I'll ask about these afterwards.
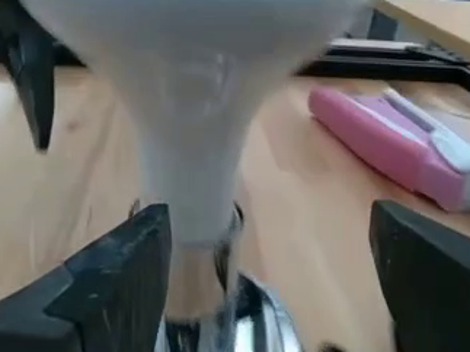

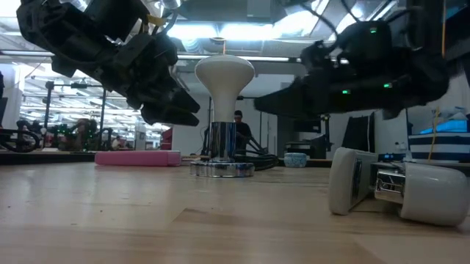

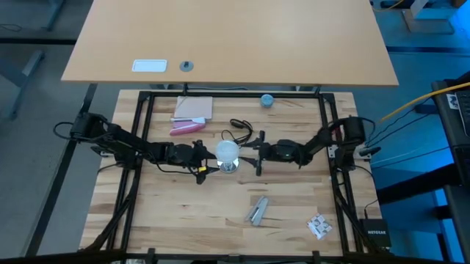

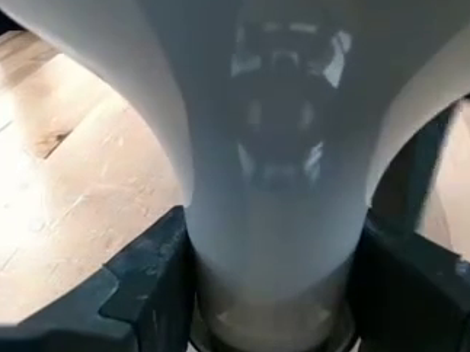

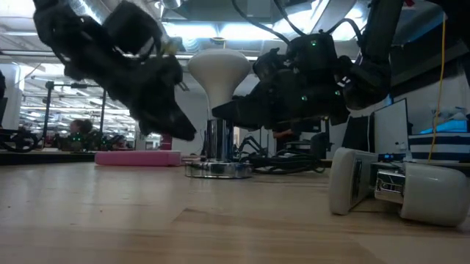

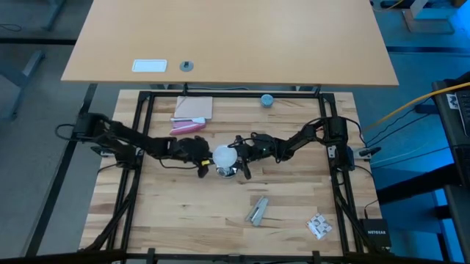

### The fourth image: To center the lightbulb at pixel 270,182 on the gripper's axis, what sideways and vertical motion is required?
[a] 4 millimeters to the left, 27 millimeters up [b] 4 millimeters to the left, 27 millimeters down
a

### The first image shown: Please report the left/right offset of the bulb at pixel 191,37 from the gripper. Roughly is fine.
17 millimeters to the left

